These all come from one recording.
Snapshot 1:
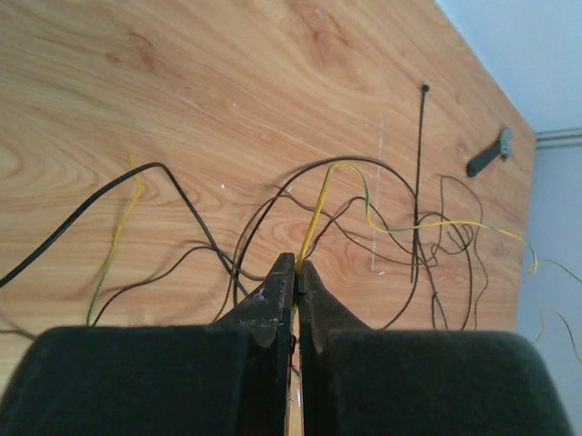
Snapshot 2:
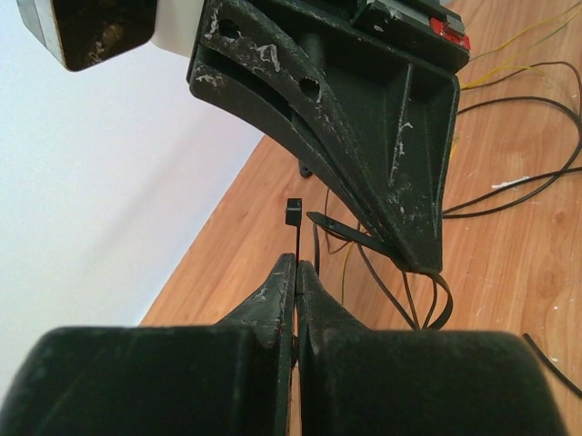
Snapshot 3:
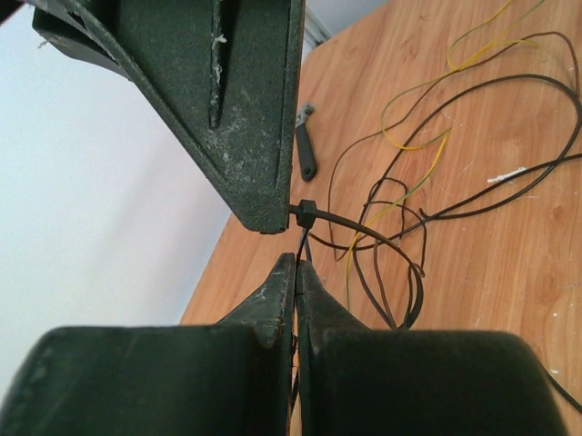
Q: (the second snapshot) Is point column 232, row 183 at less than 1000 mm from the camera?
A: yes
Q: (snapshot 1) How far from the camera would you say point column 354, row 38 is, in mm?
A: 349 mm
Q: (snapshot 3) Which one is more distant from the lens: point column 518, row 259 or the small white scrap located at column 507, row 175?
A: the small white scrap located at column 507, row 175
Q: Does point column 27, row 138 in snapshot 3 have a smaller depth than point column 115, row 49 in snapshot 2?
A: no
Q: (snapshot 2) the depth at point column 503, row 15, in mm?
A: 413 mm
